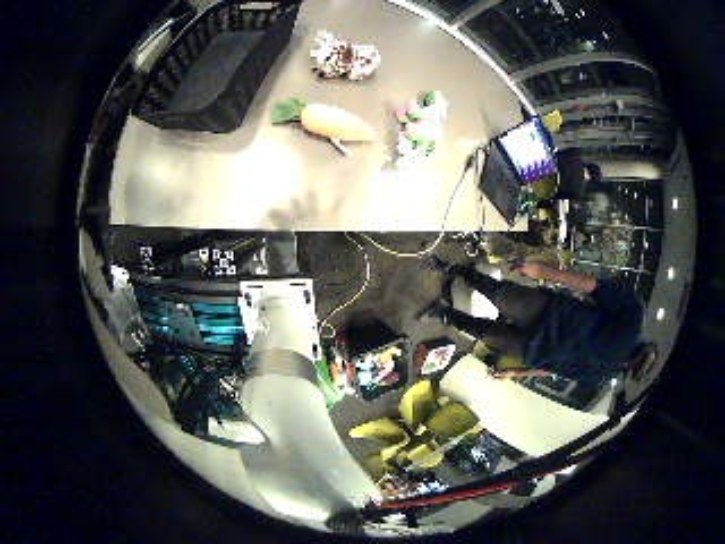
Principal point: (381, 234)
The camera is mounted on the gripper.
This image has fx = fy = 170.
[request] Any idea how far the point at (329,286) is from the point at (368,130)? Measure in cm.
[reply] 98.2cm
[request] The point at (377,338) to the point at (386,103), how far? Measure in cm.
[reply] 125.4cm
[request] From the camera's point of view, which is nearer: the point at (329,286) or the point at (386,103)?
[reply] the point at (386,103)
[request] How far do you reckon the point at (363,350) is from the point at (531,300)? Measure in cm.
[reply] 102.2cm
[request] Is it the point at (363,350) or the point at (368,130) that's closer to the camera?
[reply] the point at (368,130)
